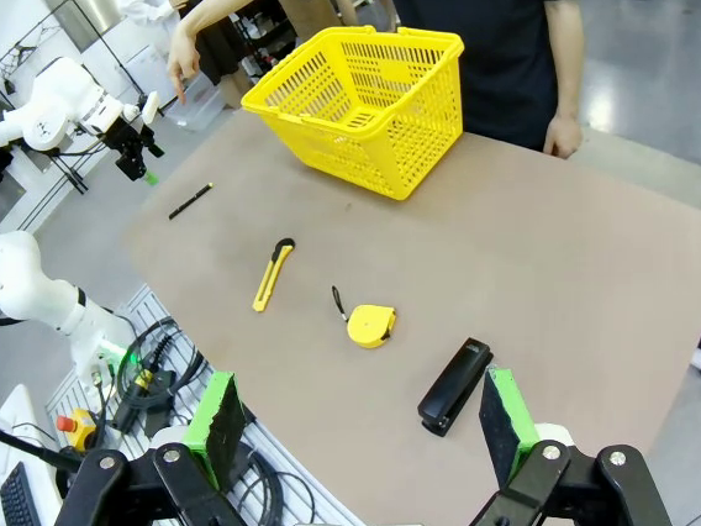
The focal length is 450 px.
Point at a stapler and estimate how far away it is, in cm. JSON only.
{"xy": [454, 384], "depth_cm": 47.7}
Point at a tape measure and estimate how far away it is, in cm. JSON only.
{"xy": [368, 325], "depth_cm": 59.5}
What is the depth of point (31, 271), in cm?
73.3
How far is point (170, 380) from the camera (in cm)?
87.8
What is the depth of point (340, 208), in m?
0.791
